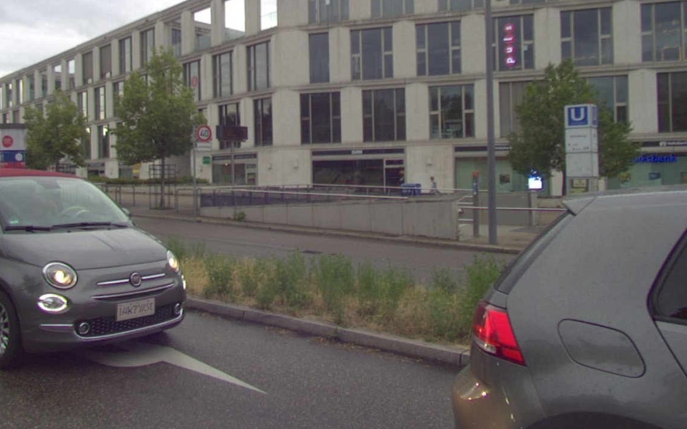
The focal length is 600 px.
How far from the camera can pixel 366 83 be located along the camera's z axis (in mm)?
38905

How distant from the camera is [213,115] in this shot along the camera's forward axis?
148 feet

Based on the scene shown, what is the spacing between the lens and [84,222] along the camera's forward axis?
4968 mm

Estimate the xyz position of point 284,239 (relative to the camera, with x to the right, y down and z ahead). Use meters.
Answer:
(-1.59, 0.66, 16.16)

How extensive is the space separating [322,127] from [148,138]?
17.8 m

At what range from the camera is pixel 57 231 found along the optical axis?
179 inches

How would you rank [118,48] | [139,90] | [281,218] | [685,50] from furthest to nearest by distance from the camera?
[118,48], [685,50], [139,90], [281,218]

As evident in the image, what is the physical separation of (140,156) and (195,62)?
25.9 metres

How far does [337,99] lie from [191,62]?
14.1m

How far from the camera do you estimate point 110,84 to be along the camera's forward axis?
5642cm

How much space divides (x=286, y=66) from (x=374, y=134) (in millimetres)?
7467

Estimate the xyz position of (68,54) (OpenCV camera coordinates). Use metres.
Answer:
(-30.96, -17.45, 63.01)

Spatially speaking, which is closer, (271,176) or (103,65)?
(271,176)

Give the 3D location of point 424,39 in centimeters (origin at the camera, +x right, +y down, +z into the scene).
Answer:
(511, -1089, 3844)

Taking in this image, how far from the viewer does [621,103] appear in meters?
36.9

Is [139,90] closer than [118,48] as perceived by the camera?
Yes

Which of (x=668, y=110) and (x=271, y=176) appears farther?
(x=271, y=176)

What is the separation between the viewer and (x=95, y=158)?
59.3 metres

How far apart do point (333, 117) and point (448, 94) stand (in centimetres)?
750

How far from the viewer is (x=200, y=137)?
20.7 meters

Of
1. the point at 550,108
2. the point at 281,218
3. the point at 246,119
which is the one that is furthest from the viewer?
the point at 246,119

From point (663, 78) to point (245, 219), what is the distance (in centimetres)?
2902

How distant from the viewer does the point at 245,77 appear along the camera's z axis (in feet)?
140
